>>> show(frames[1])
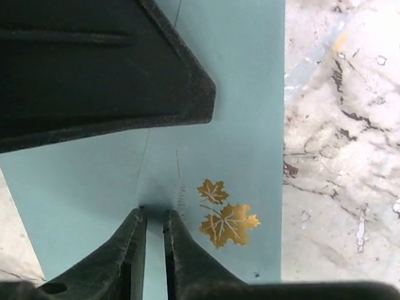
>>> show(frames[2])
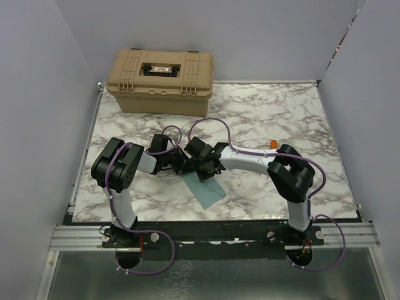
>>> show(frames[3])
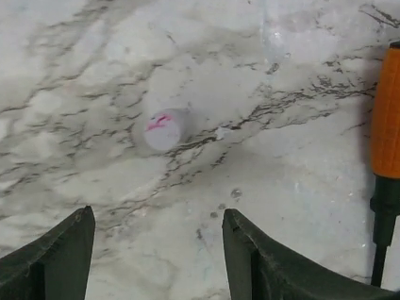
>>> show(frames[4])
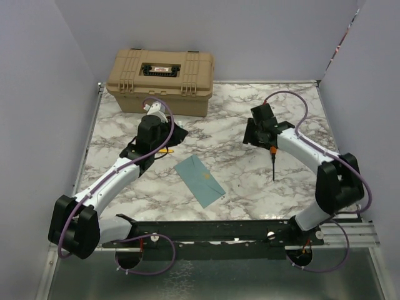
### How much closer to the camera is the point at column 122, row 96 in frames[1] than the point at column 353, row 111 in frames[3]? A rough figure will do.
10 cm

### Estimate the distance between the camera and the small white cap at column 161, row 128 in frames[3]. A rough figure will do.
19 cm

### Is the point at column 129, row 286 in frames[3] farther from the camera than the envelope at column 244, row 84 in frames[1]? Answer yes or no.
Yes

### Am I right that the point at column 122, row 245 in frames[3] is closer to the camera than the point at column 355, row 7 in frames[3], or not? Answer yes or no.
No

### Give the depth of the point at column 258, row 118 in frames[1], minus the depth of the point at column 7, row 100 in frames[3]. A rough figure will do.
-9 cm

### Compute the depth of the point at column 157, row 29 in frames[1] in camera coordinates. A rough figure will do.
10 cm

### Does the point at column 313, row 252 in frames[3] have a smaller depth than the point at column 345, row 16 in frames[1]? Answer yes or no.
No

